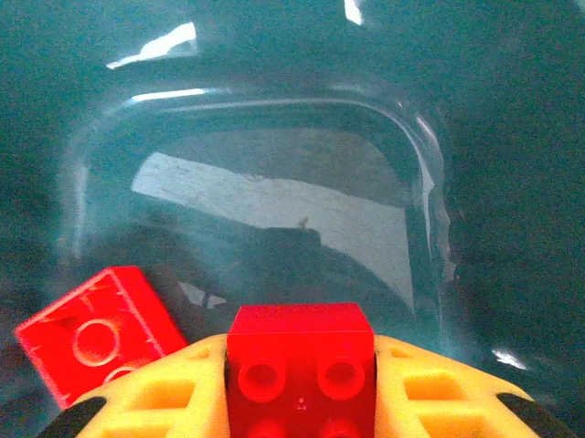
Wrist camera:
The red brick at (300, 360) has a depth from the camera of 7.2 cm.
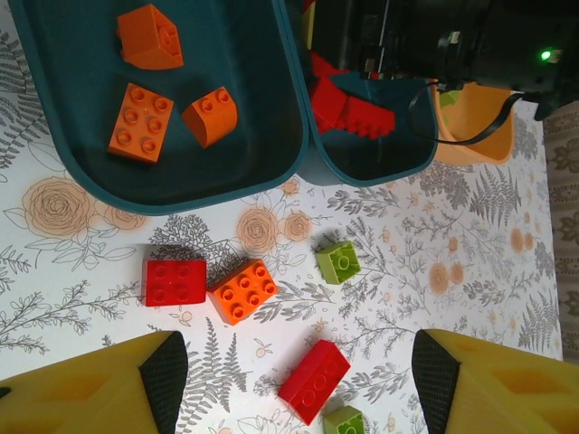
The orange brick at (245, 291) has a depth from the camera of 27.6 cm.
